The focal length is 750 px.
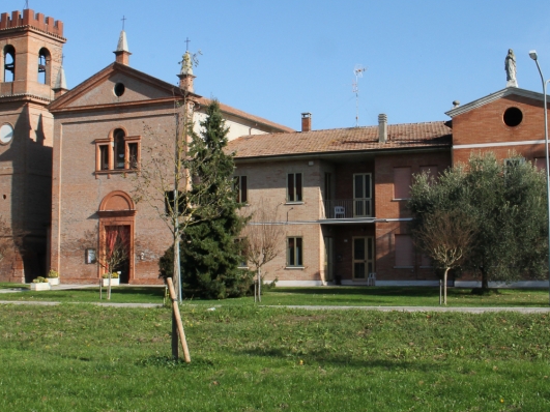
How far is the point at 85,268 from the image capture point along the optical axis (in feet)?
135

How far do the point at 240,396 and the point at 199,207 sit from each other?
1958cm

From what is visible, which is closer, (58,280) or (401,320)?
(401,320)

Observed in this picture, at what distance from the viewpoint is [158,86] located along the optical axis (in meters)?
40.0

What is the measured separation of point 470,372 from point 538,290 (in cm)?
2339

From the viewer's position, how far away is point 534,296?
27.8 metres

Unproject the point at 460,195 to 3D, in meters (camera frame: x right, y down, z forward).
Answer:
(7.39, -0.43, 29.55)

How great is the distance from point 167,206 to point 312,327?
10.1 metres

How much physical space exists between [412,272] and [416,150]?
596cm

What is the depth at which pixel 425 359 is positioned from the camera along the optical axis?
39.4 ft

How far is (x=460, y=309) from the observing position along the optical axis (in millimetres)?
20391

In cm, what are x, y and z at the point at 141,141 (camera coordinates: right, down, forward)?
(-717, -349, 4054)

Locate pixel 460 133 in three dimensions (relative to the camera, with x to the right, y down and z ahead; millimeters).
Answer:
(8640, -3401, 34472)

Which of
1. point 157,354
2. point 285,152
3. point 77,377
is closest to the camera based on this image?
point 77,377

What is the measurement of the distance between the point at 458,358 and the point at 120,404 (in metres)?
5.68

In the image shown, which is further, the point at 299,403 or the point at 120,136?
the point at 120,136

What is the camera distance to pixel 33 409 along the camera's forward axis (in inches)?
353

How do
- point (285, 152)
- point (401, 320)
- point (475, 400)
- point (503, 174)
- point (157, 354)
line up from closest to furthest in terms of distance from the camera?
point (475, 400) → point (157, 354) → point (401, 320) → point (503, 174) → point (285, 152)

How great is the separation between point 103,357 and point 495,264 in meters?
19.8

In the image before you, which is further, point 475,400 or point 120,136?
point 120,136

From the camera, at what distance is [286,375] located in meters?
10.7

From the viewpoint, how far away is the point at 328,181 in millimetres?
39641

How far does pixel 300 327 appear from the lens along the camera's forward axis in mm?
16318
